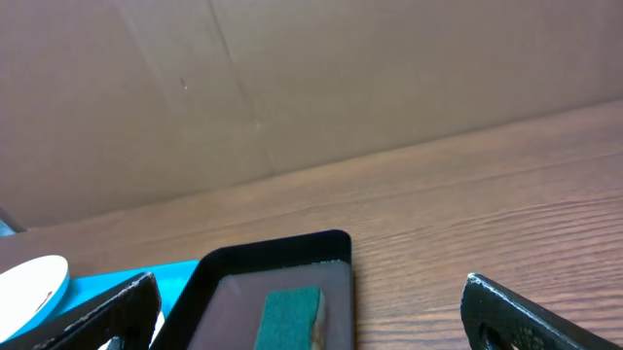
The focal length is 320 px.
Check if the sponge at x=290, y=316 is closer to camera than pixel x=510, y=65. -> Yes.
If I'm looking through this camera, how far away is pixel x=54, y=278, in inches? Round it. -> Looking through the camera, pixel x=54, y=278 is about 19 inches away.
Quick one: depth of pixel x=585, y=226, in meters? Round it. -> The distance between the lens and pixel x=585, y=226 is 0.32 meters.
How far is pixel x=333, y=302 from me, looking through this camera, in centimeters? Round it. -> Pixel x=333, y=302 sits 32 centimeters from the camera.
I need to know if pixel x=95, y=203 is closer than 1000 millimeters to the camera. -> Yes.
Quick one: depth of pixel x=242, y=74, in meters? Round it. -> In this image, the depth of pixel x=242, y=74 is roughly 0.57 meters.
